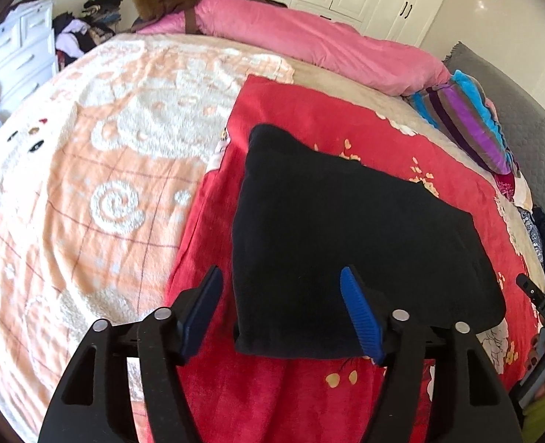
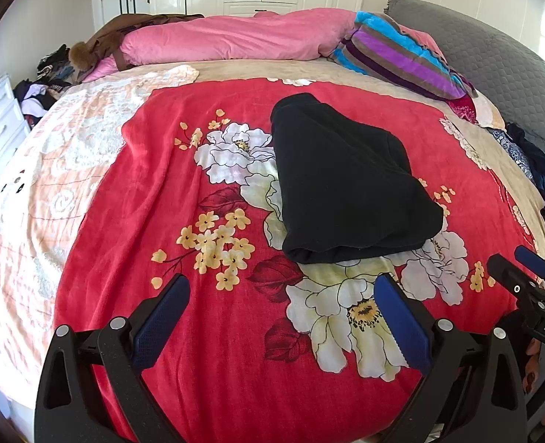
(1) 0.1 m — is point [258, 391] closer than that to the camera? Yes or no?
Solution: No.
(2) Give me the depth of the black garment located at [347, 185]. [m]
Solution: 0.224
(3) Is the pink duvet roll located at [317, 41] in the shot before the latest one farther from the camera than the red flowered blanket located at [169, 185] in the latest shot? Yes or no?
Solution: Yes.
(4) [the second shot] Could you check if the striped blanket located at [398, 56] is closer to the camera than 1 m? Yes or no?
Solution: Yes.
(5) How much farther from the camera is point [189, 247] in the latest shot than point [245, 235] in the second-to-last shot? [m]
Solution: 0.070
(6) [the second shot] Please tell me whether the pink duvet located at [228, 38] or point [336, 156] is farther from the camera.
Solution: pink duvet located at [228, 38]
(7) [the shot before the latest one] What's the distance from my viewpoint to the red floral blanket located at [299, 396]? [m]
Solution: 0.135
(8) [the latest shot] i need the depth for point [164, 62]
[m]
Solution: 0.645
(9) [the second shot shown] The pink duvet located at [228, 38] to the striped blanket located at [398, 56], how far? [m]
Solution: 0.592
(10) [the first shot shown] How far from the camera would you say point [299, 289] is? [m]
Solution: 0.158
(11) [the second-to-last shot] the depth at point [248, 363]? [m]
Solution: 0.144
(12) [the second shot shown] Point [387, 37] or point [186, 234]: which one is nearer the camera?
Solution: point [186, 234]
